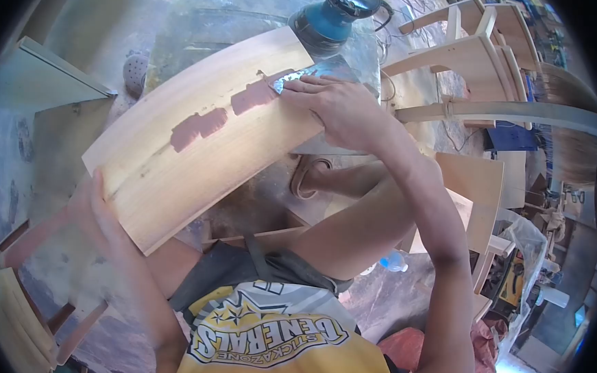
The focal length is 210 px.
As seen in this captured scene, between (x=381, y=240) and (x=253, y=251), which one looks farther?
(x=253, y=251)

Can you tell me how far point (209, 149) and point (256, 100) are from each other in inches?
3.88

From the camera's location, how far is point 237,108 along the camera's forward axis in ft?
0.927

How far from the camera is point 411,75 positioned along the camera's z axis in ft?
2.965

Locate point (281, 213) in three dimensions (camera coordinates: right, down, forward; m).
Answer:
(-0.058, 0.095, 0.725)

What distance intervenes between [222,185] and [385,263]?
0.716 metres

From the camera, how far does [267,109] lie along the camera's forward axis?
0.979ft

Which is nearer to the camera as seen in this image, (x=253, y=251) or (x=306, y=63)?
(x=306, y=63)

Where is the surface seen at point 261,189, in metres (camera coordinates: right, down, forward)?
(-0.124, 0.010, 0.704)

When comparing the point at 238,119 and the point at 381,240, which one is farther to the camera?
the point at 381,240

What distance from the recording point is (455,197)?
0.536 metres

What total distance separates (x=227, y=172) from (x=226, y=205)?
40.9 centimetres

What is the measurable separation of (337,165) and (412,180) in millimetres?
568

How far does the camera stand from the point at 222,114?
274 mm

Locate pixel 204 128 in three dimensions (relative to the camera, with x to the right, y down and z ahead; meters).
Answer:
(-0.129, -0.082, 0.267)

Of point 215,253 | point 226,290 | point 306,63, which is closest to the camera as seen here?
point 306,63

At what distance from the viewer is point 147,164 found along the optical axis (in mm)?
239

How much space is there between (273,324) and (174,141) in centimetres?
29.7

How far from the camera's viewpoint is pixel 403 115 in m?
0.834

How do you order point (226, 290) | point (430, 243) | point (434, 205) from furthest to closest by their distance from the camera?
1. point (226, 290)
2. point (430, 243)
3. point (434, 205)

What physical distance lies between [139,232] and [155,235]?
0.028m

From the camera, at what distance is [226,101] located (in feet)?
0.895

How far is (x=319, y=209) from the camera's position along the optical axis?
0.796 meters
